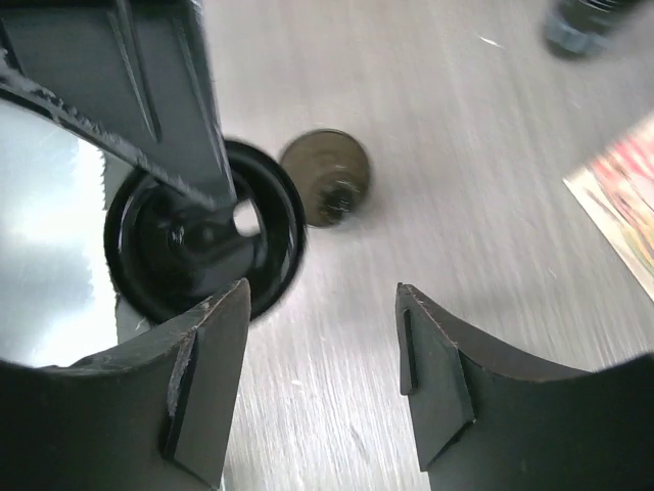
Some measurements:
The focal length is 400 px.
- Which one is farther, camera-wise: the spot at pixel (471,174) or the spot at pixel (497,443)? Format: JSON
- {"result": "spot at pixel (471,174)"}
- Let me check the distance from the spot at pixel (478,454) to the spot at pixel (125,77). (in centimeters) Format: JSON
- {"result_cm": 14.7}
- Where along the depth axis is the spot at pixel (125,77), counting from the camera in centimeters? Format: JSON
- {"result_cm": 13.3}
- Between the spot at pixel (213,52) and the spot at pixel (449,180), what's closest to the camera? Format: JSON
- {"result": "spot at pixel (449,180)"}
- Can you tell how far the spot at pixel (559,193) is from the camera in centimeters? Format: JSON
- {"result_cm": 39.9}
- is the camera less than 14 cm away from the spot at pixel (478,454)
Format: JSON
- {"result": true}
